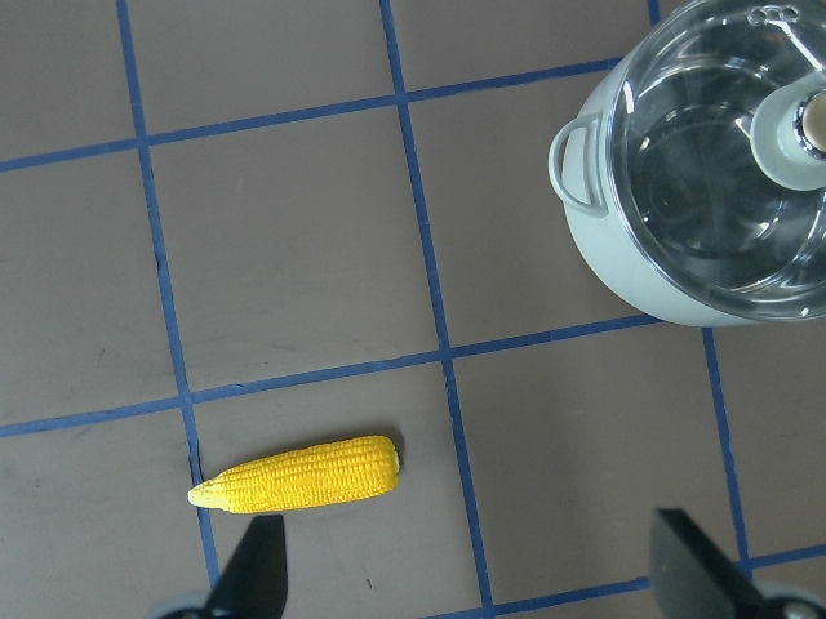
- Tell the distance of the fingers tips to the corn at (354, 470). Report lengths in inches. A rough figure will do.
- Around 14 inches, I'd say.
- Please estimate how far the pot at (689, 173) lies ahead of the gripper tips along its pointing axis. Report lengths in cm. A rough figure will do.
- About 34 centimeters along the axis.
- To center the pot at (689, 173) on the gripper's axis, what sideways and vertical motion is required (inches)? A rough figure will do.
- In gripper coordinates, pointing the fingers straight at the pot at (689, 173) calls for a shift of 8 inches to the right and 5 inches up.
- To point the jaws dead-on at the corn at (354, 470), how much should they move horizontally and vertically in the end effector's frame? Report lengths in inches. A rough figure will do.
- You'd move 3 inches to the left and 4 inches down.
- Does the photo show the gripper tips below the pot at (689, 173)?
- Yes.
